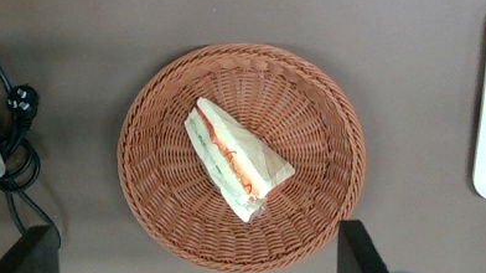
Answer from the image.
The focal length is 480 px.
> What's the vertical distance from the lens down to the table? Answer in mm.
582 millimetres
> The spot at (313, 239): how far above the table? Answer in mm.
52 millimetres
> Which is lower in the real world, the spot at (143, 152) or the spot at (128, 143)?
The spot at (143, 152)
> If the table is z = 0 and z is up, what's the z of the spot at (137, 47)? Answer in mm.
0 millimetres
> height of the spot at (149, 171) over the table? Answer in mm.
23 millimetres
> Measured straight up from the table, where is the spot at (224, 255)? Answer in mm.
42 millimetres
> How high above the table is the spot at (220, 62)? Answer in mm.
32 millimetres
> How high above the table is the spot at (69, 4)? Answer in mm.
0 millimetres
